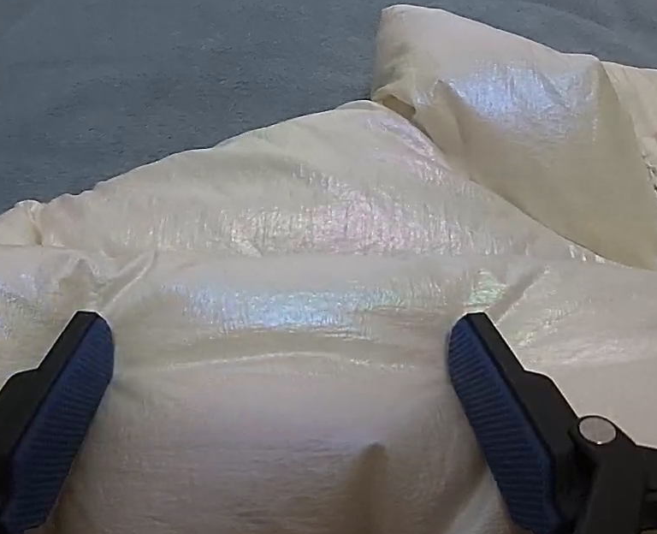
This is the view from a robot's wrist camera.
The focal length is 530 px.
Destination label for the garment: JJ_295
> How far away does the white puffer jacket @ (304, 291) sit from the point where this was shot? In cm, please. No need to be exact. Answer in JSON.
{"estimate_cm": 11}
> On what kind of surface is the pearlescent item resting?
A grey, fabric-like surface
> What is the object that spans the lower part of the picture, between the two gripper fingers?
A shiny, cream-coloured puffer jacket
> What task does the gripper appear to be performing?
Handling or folding a garment
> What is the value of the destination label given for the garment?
The destination label for the garment is JJ_295.
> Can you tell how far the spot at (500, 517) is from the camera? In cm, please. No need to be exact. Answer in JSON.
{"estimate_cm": 8}
